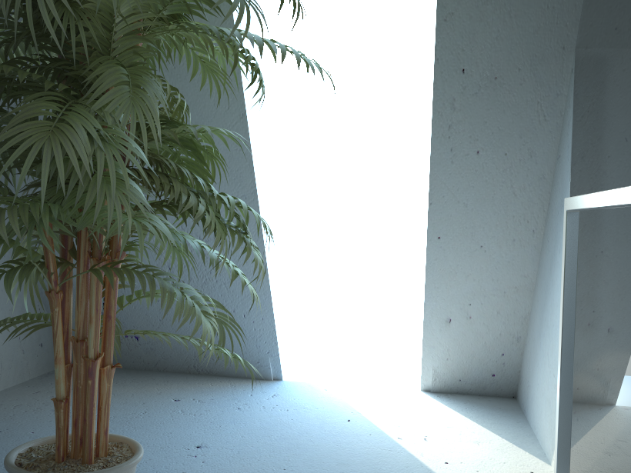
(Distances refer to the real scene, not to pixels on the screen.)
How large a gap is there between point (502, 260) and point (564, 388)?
3.83 ft

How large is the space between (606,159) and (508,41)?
0.63m

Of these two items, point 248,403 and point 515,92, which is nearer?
point 515,92

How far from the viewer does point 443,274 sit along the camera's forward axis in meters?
2.78

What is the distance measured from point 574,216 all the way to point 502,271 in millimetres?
1198

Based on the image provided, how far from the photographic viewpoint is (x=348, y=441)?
2.47 m

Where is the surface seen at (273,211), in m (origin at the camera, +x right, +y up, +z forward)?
(-0.18, 0.11, 2.97)

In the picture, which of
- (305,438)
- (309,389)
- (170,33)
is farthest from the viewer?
(309,389)

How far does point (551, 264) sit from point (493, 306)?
19.2 inches

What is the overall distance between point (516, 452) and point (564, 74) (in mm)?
1305

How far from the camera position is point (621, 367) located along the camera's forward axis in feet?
5.02

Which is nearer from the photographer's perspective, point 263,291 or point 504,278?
point 504,278

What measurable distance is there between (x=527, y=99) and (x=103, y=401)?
1.62 meters

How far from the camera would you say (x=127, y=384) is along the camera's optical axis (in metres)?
3.15

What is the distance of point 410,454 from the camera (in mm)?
2342

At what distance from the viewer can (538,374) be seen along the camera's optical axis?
8.52 ft

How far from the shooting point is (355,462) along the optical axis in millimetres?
2249

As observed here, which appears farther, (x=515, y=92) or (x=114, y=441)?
(x=515, y=92)

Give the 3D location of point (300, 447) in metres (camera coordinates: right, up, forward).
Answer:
(-0.05, -0.73, 2.38)

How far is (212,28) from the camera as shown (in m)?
1.44

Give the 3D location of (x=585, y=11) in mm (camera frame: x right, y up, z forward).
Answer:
(806, 671, 2009)

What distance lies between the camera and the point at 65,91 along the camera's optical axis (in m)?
1.33

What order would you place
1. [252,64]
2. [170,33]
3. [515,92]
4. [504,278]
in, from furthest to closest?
[504,278]
[515,92]
[170,33]
[252,64]
